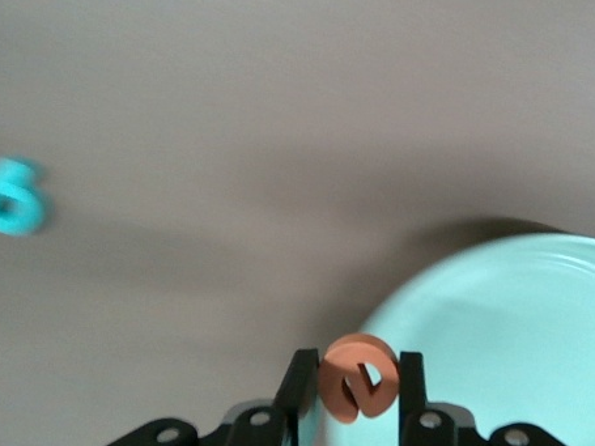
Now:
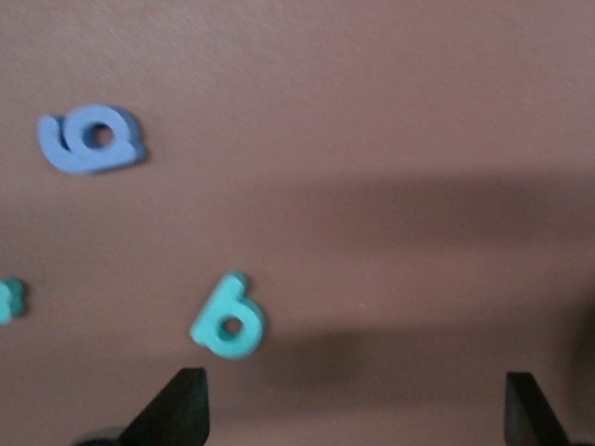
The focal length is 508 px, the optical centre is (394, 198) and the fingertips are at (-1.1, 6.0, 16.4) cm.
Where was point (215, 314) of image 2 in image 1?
out of view
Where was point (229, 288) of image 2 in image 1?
[14, 172]
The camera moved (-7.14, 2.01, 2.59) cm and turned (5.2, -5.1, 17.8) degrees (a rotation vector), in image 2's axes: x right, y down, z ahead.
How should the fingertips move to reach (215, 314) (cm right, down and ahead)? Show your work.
Match in image 1: out of view, so can't triangulate
Estimated depth: about 20.3 cm
Right of the camera = (x - centre x) * depth / focal length = (215 - 394) * 20.3 / 508 = -7.2 cm
Down from the camera = (y - centre y) * depth / focal length = (314 - 198) * 20.3 / 508 = 4.6 cm
From the fingertips = (right, down, depth) - fingertips = (-7.2, 4.6, 20.3) - (-1.1, 6.0, 16.4) = (-6.1, -1.4, 3.9) cm
Between the fingers? no
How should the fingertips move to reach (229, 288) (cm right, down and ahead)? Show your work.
Match in image 1: (14, 172)
Lens distortion: small
Corrected for the turn = (14, 172) rotated by (-5.2, 5.1, -17.8) degrees = (93, 323)
Shift in x = 93 - 229 = -136 px
Pixels from centre = 93 - 394 = -301 px
Depth = (focal length * move right - pixels from centre * move ahead) / shift = (508 * (-7.14) - (-301) * 2.59) / (-136) = (-3627.12 - (-779.59)) / (-136) = -2847.53 / (-136) = 20.9 cm
Right of the camera = (x - centre x) * depth / focal length = (229 - 394) * 20.9 / 508 = -6.8 cm
Down from the camera = (y - centre y) * depth / focal length = (288 - 198) * 20.9 / 508 = 3.7 cm
From the fingertips = (right, down, depth) - fingertips = (-6.8, 3.7, 20.9) - (-1.1, 6.0, 16.4) = (-5.7, -2.3, 4.5) cm
Between the fingers? no
